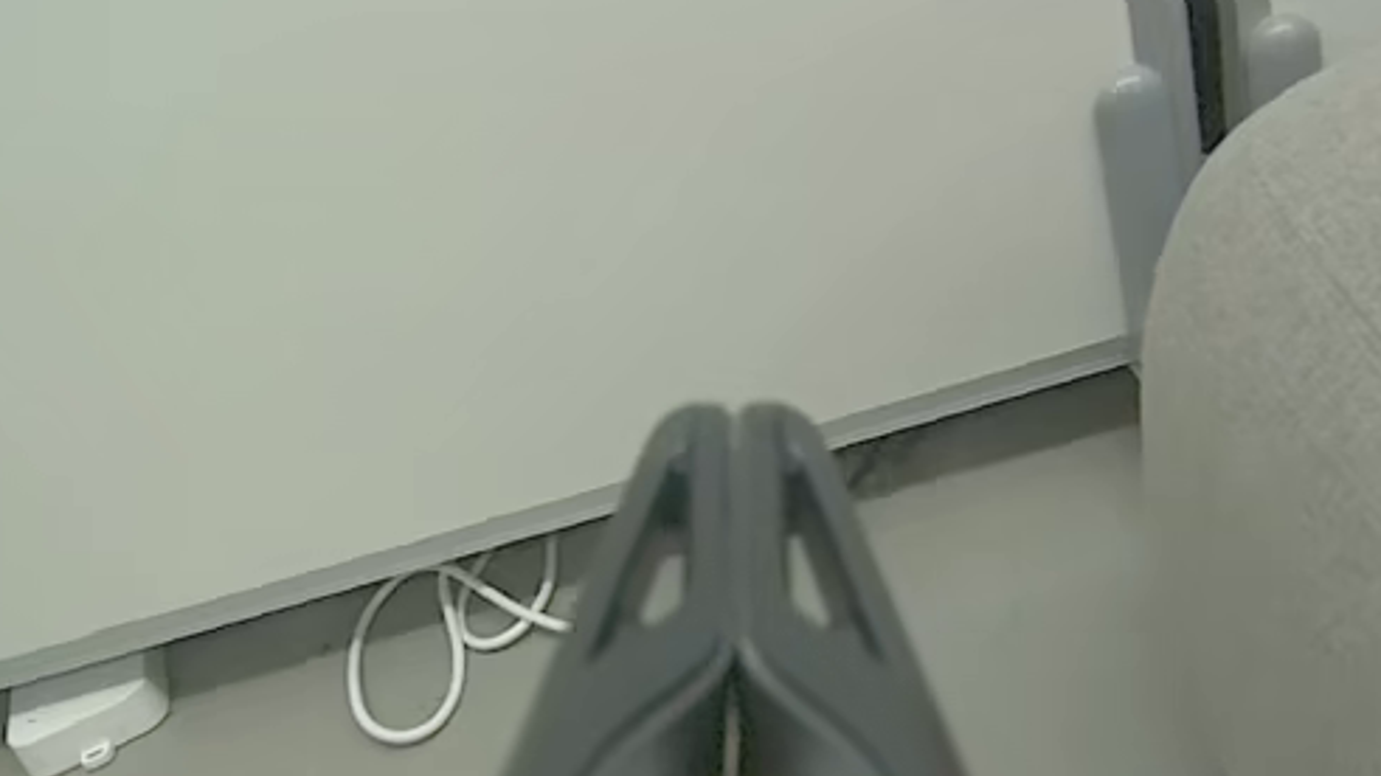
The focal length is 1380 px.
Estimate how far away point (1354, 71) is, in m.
0.434
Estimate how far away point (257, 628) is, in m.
0.938
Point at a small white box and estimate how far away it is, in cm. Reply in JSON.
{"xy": [99, 704], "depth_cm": 86.5}
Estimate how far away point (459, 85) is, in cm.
67.8
